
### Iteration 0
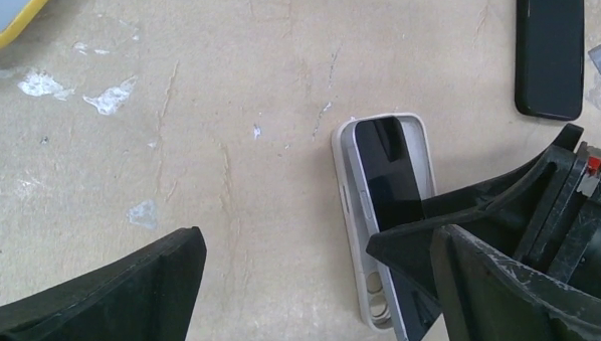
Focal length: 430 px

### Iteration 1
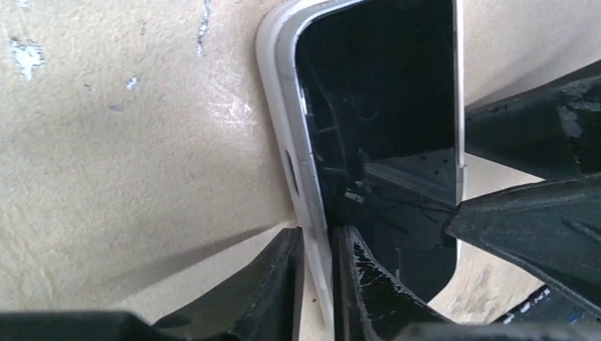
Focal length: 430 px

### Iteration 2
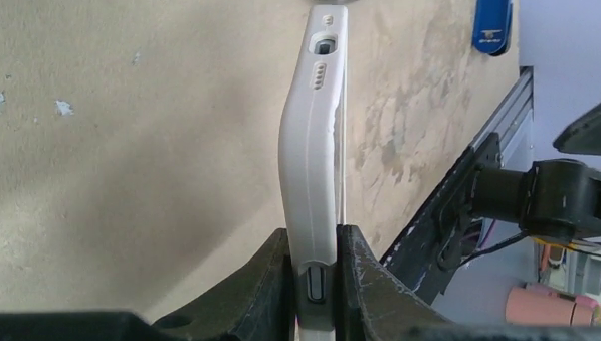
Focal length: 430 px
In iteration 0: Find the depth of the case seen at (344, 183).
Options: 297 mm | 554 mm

297 mm

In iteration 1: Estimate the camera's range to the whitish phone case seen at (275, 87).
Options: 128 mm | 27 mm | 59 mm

128 mm

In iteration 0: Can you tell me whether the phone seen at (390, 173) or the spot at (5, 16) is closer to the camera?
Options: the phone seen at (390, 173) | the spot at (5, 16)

the spot at (5, 16)

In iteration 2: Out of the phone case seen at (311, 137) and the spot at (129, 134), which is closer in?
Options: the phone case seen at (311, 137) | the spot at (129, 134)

the phone case seen at (311, 137)

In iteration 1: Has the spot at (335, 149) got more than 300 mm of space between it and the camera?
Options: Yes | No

No

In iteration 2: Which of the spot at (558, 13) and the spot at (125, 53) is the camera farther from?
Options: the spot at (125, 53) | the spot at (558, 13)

the spot at (558, 13)

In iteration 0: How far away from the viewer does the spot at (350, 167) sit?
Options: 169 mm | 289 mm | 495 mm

289 mm

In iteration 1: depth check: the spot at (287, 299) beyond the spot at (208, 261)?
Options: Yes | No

No

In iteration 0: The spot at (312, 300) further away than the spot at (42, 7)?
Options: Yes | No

Yes

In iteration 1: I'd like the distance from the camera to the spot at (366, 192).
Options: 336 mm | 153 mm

153 mm

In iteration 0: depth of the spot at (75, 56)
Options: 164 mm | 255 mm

255 mm

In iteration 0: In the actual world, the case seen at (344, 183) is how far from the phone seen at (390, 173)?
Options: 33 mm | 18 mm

33 mm

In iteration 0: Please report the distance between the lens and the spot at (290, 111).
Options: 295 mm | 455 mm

295 mm

